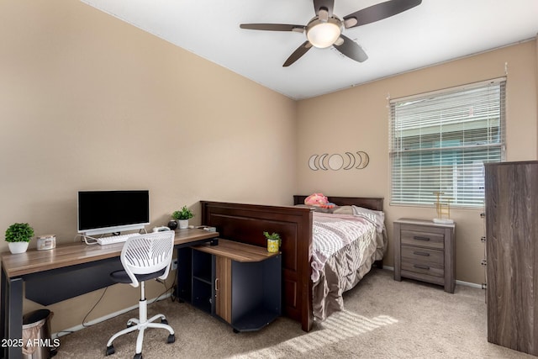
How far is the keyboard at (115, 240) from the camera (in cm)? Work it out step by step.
Opposite edges: (96, 241), (137, 234)
Physical size ~ 35.8 cm
Apparent size = sqrt((137 - 96)**2 + (241 - 234)**2) = 42 px
Focal length ~ 240 px
Distance = focal length * physical size / apparent size = 240 * 35.8 / 42 = 204.6 cm
